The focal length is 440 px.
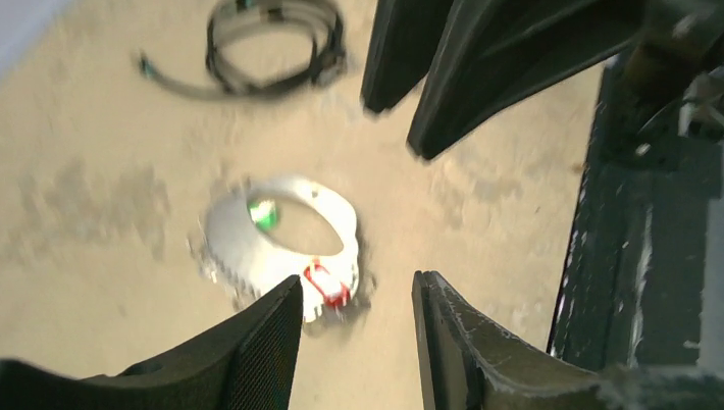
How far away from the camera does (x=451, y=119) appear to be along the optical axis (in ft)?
0.429

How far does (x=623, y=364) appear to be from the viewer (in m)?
0.337

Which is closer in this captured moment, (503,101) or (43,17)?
(503,101)

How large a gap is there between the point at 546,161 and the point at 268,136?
0.970 feet

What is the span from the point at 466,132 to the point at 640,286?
0.321 meters

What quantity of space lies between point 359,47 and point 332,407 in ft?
1.307

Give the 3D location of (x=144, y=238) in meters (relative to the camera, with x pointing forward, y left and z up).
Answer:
(0.450, 0.217, -0.033)

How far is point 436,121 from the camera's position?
0.422 ft

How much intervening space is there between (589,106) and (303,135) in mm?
312

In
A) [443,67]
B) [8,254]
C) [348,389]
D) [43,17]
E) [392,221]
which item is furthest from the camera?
[43,17]

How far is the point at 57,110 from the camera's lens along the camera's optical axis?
0.544 m

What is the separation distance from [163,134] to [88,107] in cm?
11.4

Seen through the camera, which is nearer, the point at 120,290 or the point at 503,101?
the point at 503,101

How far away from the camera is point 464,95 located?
129 mm

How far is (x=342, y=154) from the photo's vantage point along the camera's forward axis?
46.7cm

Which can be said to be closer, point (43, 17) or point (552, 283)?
point (552, 283)

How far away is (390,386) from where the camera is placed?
0.360m

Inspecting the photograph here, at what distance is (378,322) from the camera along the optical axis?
0.384 m

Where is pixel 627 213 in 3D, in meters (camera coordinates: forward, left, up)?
(0.393, -0.249, -0.008)

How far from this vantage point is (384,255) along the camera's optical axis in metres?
0.411

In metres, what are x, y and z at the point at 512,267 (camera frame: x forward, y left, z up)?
(0.390, -0.137, -0.057)

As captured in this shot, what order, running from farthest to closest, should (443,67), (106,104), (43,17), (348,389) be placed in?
(43,17)
(106,104)
(348,389)
(443,67)

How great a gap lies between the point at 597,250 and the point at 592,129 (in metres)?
0.138
